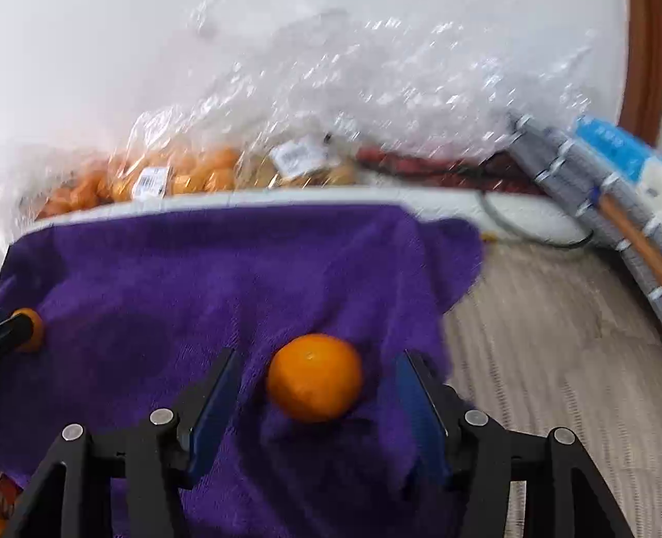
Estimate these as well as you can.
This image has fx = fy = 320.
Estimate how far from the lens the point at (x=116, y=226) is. 21.9 cm
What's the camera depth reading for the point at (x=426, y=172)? 26.3 cm
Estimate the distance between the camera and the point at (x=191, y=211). 21.3 cm
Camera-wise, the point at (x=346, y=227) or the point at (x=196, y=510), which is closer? The point at (x=196, y=510)
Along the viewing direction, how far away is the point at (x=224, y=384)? 8.9 cm
